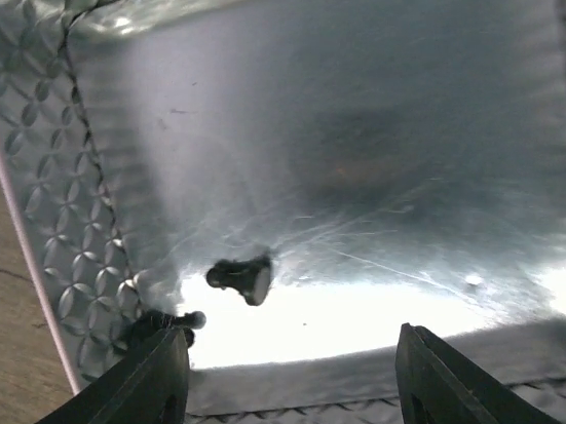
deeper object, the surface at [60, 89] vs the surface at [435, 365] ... the surface at [60, 89]
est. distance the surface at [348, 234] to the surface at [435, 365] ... 8 cm
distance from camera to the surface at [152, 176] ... 16 cm
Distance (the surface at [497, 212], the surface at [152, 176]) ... 13 cm
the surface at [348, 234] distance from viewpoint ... 15 cm
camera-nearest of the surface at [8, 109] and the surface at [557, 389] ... the surface at [8, 109]
